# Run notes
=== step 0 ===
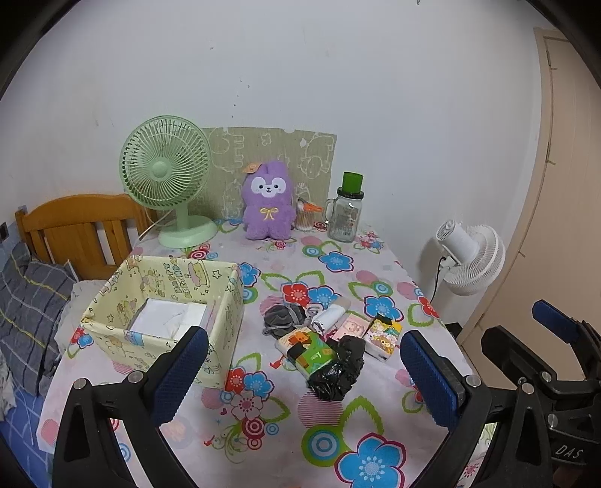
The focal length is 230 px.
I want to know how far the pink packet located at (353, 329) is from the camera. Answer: From the lens, the pink packet located at (353, 329) is about 35.6 centimeters away.
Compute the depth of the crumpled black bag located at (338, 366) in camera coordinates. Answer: The distance from the camera to the crumpled black bag located at (338, 366) is 26.6 centimeters.
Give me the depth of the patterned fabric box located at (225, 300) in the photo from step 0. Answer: The patterned fabric box located at (225, 300) in the photo from step 0 lies at roughly 26.1 centimeters from the camera.
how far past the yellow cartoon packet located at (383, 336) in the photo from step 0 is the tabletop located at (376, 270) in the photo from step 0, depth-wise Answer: The depth of the tabletop located at (376, 270) in the photo from step 0 exceeds that of the yellow cartoon packet located at (383, 336) in the photo from step 0 by 20.2 centimeters.
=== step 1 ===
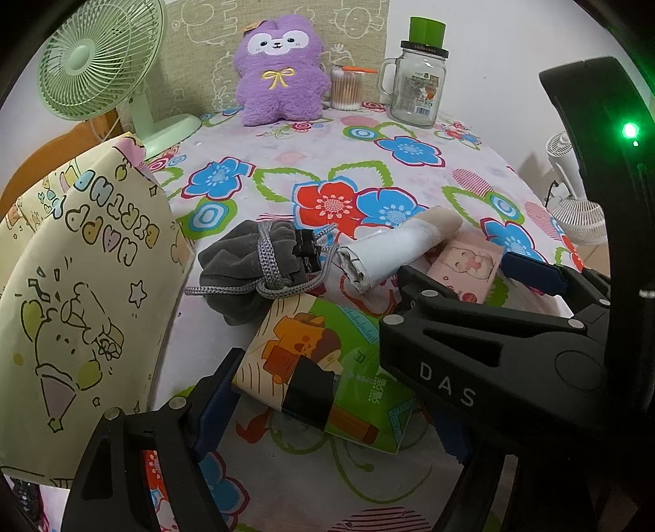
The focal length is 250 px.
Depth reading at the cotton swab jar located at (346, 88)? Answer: Relative to the camera, the cotton swab jar located at (346, 88) sits at a depth of 31.2 centimeters.
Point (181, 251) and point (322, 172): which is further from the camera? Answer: Of point (181, 251) and point (322, 172), the one with the larger depth is point (322, 172).
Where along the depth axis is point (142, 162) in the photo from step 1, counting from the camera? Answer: Along the camera's viewing axis, point (142, 162) in the photo from step 1 is 8.5 centimeters out.
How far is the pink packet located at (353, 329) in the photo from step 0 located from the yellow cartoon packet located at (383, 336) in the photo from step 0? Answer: In the real scene, the pink packet located at (353, 329) in the photo from step 0 and the yellow cartoon packet located at (383, 336) in the photo from step 0 are separated by 5.2 centimeters, point to point.
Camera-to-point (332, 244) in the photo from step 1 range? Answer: The z-distance from the camera to point (332, 244) in the photo from step 1 is 15.7 centimeters.
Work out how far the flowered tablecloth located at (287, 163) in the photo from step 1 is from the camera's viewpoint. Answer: The camera is separated from the flowered tablecloth located at (287, 163) in the photo from step 1 by 22.7 centimeters.
